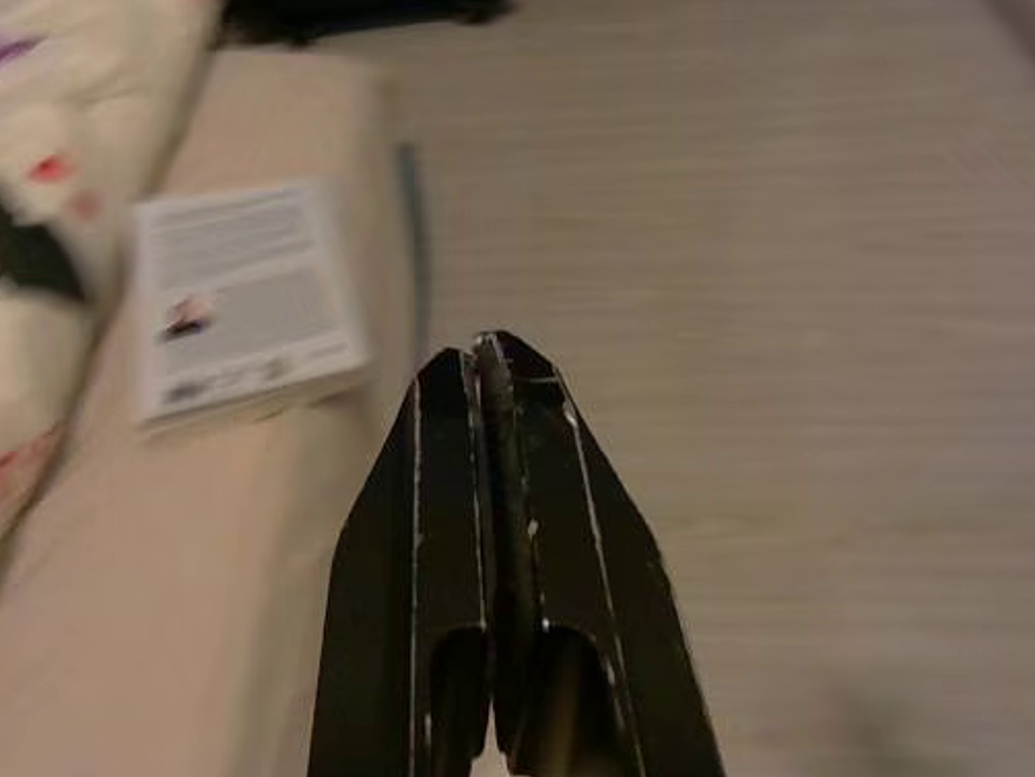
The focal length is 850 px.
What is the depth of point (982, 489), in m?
0.837
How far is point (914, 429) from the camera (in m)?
0.872
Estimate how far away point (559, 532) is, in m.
0.073
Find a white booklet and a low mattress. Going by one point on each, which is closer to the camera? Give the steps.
White booklet: at (246, 299), depth ≈ 57.3 cm
Low mattress: at (149, 619), depth ≈ 43.5 cm
Comparison: 43.5 < 57.3
Answer: low mattress
